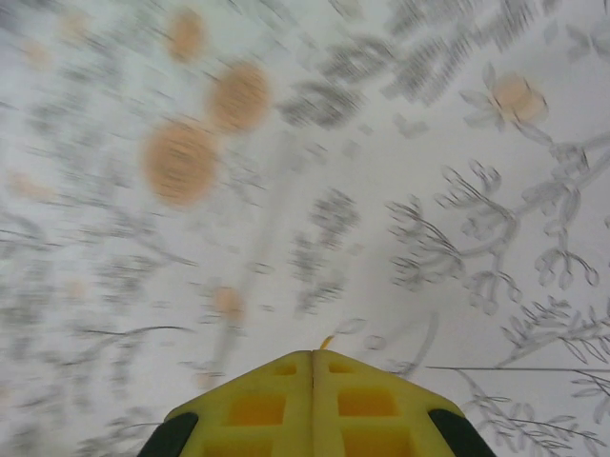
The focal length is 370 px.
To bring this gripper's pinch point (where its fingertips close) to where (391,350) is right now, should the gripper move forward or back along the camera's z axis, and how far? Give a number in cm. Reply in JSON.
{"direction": "forward", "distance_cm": 5.2}

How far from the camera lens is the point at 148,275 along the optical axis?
18.1cm

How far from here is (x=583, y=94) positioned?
118 millimetres

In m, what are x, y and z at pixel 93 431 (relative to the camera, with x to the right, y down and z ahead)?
(-0.118, 0.112, 0.203)

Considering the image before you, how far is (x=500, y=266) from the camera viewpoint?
13.0 centimetres

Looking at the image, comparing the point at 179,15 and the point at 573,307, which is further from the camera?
the point at 179,15

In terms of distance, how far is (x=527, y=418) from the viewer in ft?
0.432

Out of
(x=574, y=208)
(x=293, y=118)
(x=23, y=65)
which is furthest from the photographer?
(x=23, y=65)

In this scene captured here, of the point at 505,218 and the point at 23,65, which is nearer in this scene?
the point at 505,218

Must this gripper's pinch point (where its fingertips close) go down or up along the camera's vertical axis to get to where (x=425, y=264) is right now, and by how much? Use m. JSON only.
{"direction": "up", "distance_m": 0.022}

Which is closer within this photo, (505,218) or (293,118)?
(505,218)

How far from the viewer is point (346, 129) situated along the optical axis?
143mm

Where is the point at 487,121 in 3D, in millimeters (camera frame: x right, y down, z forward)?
(62, -37, 127)

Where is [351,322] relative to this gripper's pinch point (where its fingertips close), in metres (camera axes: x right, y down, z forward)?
(0.016, 0.002, 0.056)

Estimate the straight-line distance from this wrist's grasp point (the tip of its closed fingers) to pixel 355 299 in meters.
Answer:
0.058

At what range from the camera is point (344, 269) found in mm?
149

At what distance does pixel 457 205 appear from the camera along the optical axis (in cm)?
13.3

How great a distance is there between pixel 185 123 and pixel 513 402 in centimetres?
17.3

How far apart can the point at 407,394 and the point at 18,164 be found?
9.16 inches

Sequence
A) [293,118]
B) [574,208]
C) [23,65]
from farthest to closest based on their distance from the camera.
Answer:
[23,65], [293,118], [574,208]

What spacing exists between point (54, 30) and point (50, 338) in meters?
0.164

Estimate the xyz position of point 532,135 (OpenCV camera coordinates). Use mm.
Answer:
(75, -31, 123)

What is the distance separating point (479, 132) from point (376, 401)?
99 millimetres

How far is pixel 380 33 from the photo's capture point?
136mm

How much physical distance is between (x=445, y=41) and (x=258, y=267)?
11.2 centimetres

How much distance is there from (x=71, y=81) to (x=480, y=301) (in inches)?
8.41

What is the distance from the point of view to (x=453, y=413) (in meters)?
0.063
